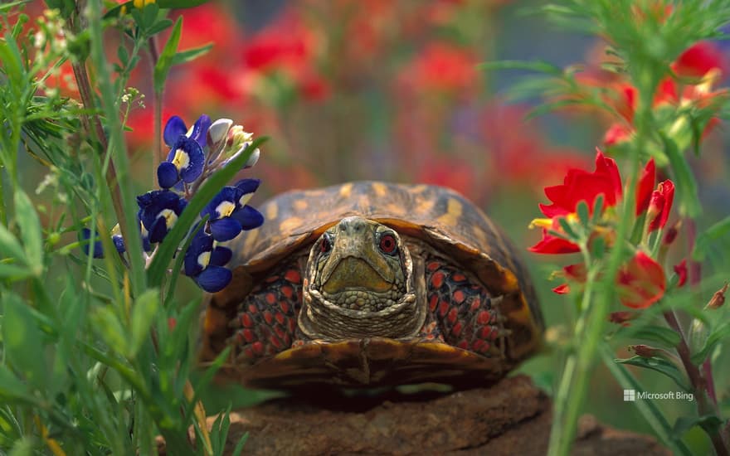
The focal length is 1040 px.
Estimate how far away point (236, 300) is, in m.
0.33
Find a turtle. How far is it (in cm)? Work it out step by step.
Location: (372, 293)
Endpoints: (207, 298), (533, 288)
Apparent size = sqrt((533 - 207)^2 + (298 - 288)^2) = 326 px
Physical size ≈ 10.1 cm
Depth = focal length * physical size / apparent size = 1040 * 10.1 / 326 = 32.2 cm
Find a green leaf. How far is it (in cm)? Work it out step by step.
Location: (193, 215)
Endpoints: (148, 284), (263, 137)
Apparent size = sqrt((263 - 148)^2 + (284 - 137)^2) = 187 px
Physical size ≈ 4.4 cm
Depth = focal length * physical size / apparent size = 1040 * 4.4 / 187 = 24.5 cm
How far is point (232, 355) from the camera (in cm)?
33.1
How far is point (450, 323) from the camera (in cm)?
31.8
